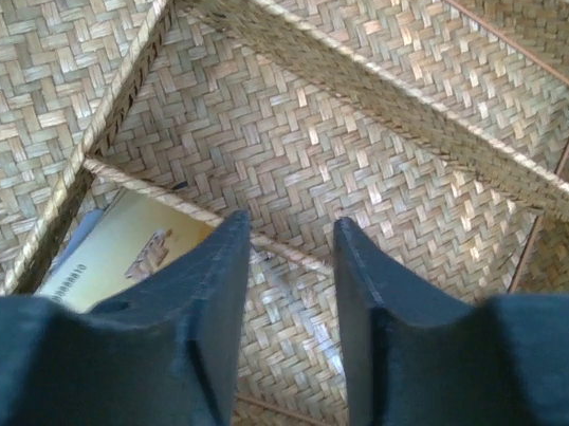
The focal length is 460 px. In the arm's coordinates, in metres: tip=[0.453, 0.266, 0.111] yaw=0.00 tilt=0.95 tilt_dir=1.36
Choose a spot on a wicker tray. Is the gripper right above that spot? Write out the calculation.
Wicker tray: at (348, 74)
Spot straight below the gripper: (243, 213)
Gap right in the image ≈ 0.042 m
Gap up in the image ≈ 0.065 m
Image right, in the arm's axes = (cos(yaw), sin(yaw)) = (cos(0.00), sin(0.00)) = (1.000, 0.000)
Image up, in the arm's axes = (-sin(yaw), cos(yaw)) = (0.000, 1.000)
Move = gap right × image right + gap up × image up = 0.042 × (1.000, 0.000) + 0.065 × (0.000, 1.000) = (0.042, 0.065) m
Goal = tip + move = (0.453, 0.266) + (0.042, 0.065) = (0.495, 0.331) m
Distance to move = √(0.042² + 0.065²) = 0.077 m
Lined up (within 0.02 m)? 0.077 ≥ 0.02, so no
